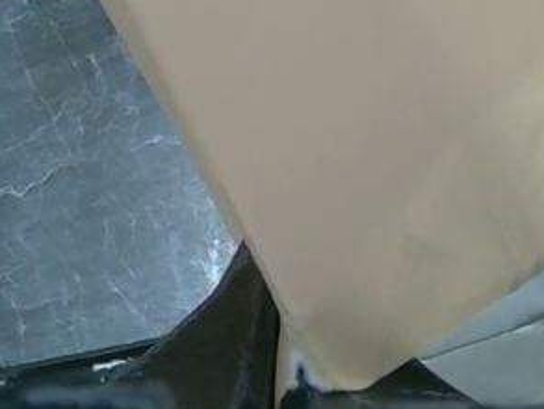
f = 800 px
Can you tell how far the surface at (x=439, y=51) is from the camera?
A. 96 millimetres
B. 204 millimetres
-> A
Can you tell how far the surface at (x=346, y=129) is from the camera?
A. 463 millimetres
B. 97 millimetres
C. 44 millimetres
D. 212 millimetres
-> B
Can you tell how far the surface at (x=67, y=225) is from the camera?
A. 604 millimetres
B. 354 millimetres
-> B
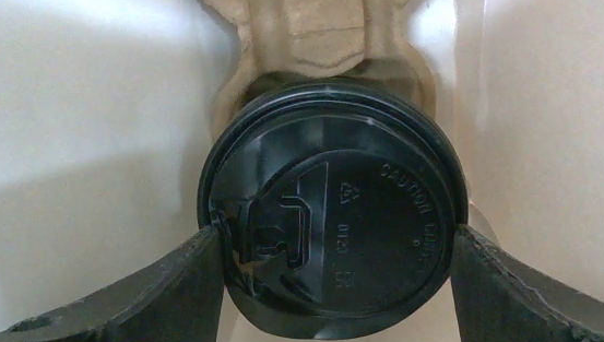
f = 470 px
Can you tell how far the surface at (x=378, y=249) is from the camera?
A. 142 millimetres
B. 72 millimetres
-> A
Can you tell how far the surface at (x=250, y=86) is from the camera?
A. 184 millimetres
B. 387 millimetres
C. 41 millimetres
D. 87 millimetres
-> A
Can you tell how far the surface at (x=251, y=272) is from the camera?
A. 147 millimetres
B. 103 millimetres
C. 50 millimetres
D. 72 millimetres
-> A
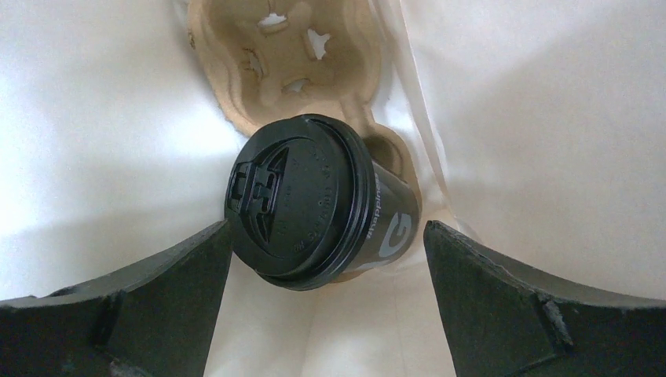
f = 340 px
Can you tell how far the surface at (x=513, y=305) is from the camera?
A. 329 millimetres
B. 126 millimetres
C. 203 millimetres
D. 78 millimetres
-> D
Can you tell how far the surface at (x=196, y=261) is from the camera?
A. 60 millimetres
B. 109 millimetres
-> B
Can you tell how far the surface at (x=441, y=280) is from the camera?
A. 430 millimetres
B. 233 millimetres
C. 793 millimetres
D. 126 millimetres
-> D
